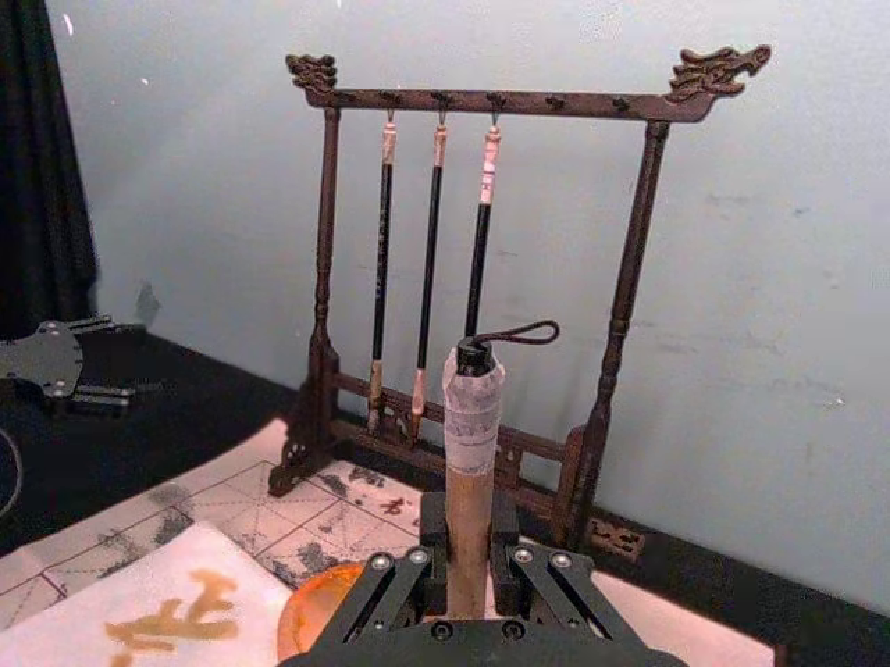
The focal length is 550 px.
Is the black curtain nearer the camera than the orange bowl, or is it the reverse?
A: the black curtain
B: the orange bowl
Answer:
B
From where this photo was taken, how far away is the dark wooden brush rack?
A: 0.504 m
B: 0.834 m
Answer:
A
